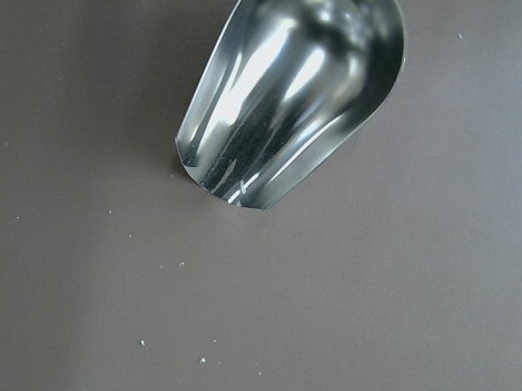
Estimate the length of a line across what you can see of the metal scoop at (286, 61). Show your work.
Real span ≈ 9.7 cm
Endpoints: (222, 29), (378, 107)
Apparent span = √((378 − 222)² + (107 − 29)²) = 174 px
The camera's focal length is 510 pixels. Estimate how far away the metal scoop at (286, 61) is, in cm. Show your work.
Depth = focal length × real span / apparent span = 510 × 9.7 / 174 = 28.4 cm
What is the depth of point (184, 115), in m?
0.313
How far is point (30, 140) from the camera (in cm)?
30.4
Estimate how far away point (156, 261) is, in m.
0.319
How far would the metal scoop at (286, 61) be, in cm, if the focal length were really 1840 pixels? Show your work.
Depth = focal length × real span / apparent span = 1840 × 9.7 / 174 = 102.6 cm
